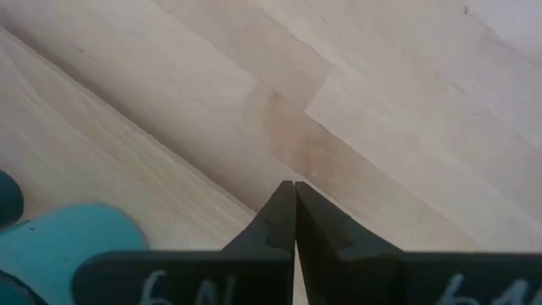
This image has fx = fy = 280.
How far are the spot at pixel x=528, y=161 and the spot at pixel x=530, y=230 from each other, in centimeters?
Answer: 6.5 cm.
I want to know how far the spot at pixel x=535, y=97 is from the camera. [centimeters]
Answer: 22.7 cm.
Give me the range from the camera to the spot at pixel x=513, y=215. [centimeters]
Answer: 24.6 cm.
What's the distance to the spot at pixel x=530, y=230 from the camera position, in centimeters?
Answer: 24.7 cm.
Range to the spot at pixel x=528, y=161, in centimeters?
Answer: 23.6 cm.
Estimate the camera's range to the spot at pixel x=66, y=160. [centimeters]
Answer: 22.3 cm.
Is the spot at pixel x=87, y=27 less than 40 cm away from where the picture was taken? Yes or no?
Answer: Yes.
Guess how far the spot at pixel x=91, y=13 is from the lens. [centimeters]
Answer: 24.3 cm.
